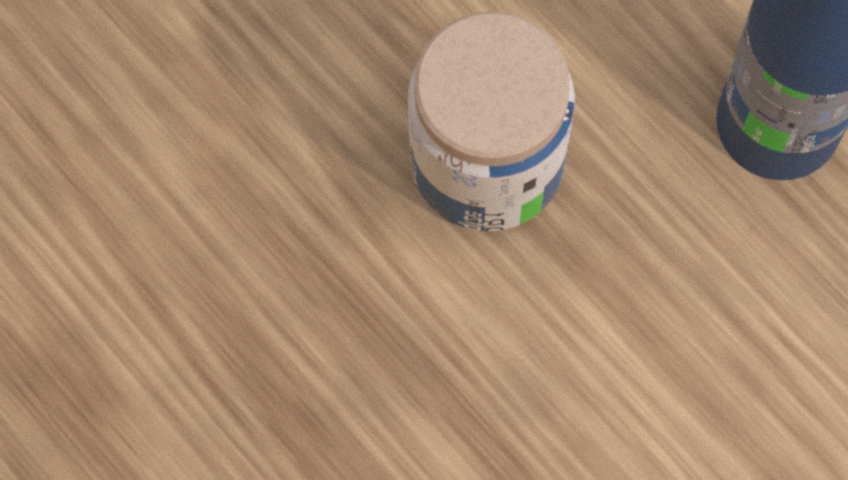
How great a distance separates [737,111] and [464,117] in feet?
0.45

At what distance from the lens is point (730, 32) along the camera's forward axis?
1.08 metres

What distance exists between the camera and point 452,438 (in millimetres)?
1029

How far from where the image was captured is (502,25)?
97.4 cm

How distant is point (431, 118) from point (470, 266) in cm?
11.3

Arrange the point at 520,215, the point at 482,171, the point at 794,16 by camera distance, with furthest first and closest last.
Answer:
the point at 520,215
the point at 482,171
the point at 794,16

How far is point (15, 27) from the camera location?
42.86 inches

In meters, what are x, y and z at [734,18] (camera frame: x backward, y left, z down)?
(-1.087, -0.149, -0.106)

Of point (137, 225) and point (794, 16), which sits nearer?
point (794, 16)

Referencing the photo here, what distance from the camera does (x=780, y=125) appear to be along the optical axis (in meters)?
0.99

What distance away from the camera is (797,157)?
1032 millimetres

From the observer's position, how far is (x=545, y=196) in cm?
103.7

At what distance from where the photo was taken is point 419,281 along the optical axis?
1.05 m

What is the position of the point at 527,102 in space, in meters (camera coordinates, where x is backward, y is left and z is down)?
(-0.964, -0.044, -0.059)

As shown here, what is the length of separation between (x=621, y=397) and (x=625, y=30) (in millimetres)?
180

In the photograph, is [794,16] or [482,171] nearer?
[794,16]

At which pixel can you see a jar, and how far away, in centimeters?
(489, 120), 96.1 centimeters

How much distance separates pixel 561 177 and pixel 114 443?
239 millimetres
